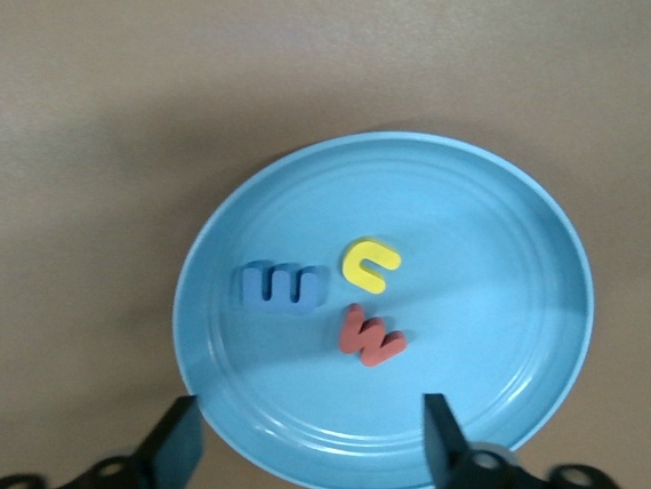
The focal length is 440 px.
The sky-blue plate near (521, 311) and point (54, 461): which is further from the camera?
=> It's point (54, 461).
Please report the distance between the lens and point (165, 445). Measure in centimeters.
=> I'd estimate 12.2 centimeters.
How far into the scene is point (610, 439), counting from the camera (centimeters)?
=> 25.9 centimeters.
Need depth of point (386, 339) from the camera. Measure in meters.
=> That's 0.228 meters.
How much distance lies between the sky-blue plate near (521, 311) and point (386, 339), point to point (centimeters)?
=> That's roughly 7.0 centimeters.
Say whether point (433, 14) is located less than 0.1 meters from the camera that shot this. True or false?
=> False.
